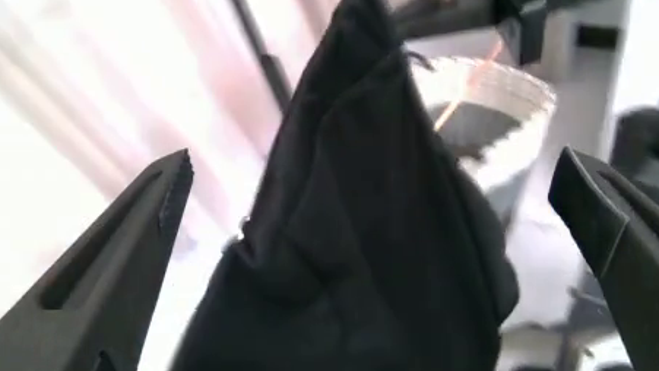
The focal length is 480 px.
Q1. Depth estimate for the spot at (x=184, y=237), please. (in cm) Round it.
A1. 149 cm.

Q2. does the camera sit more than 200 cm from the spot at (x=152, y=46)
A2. Nope.

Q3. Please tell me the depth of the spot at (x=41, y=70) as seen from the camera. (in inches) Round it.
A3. 41 in.

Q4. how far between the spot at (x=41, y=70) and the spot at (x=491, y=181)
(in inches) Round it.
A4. 40 in.

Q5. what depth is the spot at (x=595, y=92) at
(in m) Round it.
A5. 1.58 m.

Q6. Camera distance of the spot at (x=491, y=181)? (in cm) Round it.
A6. 103 cm.

